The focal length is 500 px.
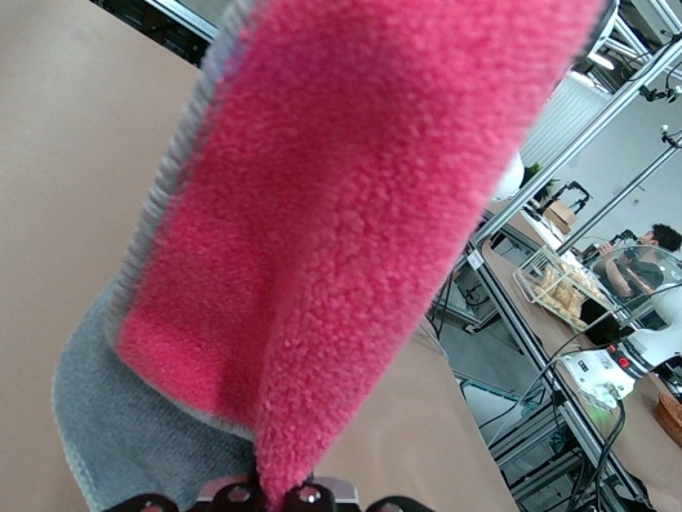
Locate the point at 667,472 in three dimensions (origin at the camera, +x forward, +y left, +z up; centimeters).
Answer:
(159.7, -102.7, -68.3)

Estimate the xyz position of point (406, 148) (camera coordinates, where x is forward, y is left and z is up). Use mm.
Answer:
(111, -14, 23)

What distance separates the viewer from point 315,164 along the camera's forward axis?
0.398 feet

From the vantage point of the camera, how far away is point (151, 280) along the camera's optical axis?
13.9 centimetres

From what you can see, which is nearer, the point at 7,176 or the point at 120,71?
the point at 7,176

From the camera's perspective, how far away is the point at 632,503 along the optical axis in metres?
1.375

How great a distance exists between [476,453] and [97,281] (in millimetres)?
679

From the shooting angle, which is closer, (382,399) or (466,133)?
(466,133)

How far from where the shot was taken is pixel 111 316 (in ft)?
0.478

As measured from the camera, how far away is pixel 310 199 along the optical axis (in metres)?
0.122

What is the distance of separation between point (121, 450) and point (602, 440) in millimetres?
1638

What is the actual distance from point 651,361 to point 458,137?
6.325ft

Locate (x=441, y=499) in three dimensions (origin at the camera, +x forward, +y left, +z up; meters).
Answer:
(0.722, -0.146, -0.354)

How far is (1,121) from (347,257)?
805mm

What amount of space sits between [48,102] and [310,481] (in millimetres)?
916

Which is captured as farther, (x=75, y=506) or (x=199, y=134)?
(x=75, y=506)

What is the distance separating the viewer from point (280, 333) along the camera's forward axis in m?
0.125

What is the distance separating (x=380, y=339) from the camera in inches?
4.78

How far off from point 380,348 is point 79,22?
1338 millimetres

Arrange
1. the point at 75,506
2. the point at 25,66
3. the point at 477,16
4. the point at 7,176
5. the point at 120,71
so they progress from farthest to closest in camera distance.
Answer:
the point at 120,71
the point at 25,66
the point at 7,176
the point at 75,506
the point at 477,16

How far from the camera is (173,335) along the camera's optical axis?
0.144 m

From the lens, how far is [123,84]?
41.69 inches

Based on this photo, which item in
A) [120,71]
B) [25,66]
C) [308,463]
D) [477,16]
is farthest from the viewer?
[120,71]
